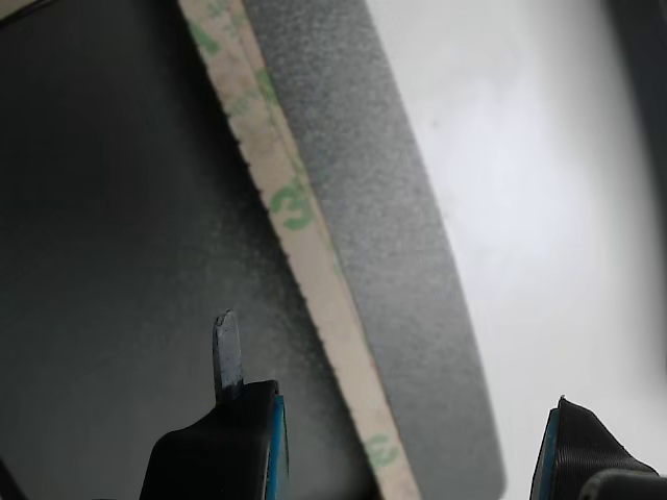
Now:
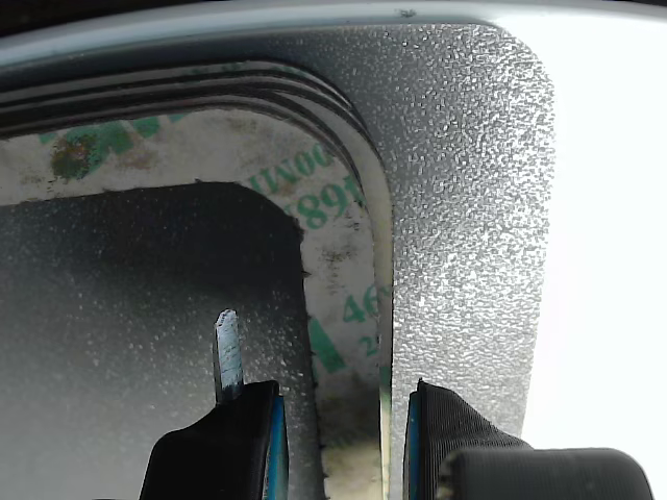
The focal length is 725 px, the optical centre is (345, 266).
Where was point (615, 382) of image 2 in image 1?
[487, 83]
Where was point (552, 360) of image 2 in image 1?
[423, 70]
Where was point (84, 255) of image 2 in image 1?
[71, 70]
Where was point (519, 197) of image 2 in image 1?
out of view
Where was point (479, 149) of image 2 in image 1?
out of view
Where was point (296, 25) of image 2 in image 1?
out of view
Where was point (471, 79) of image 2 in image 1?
out of view
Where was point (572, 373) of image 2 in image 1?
[444, 79]
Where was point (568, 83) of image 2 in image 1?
out of view
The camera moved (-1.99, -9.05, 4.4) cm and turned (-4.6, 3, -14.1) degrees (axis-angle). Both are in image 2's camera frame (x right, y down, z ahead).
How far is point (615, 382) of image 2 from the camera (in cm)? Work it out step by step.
In image 1: (487, 83)
Lens distortion: too large to triangulate
Depth ~ 16.4 cm
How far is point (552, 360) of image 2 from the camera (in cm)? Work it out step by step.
In image 1: (423, 70)
Lens distortion: too large to triangulate
Depth ~ 15.9 cm
